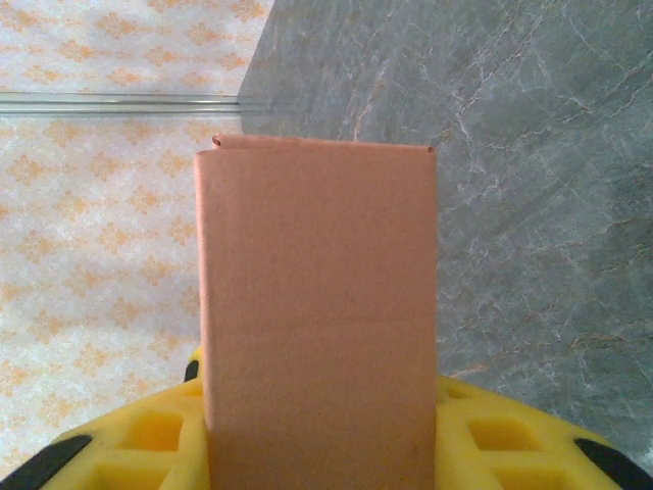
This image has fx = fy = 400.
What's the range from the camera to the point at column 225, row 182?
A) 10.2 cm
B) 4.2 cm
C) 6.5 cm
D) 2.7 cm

C

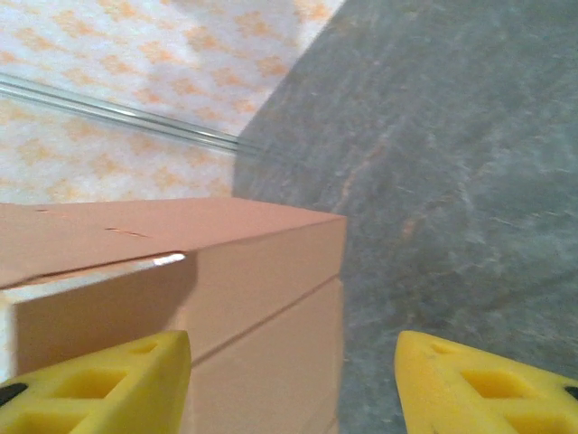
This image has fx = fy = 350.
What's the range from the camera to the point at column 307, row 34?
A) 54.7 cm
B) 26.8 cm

A

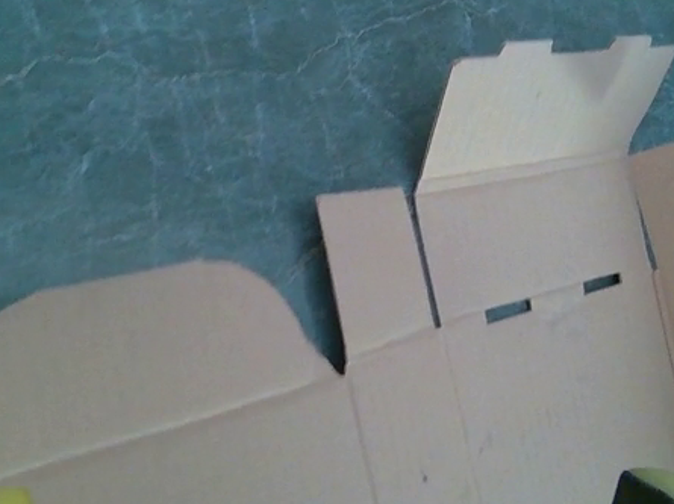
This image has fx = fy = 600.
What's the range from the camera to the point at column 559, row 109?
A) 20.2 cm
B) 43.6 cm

A

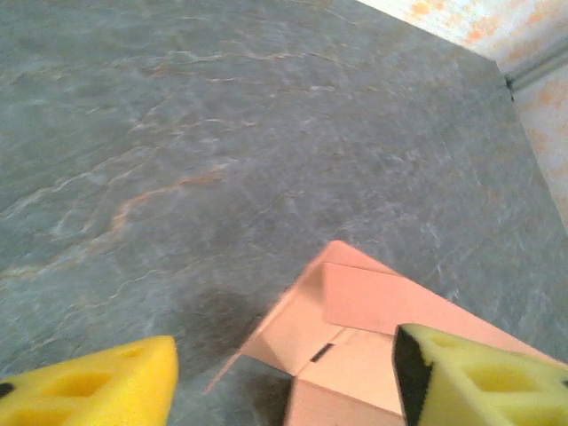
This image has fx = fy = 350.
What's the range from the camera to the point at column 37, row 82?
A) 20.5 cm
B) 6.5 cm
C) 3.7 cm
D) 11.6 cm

A

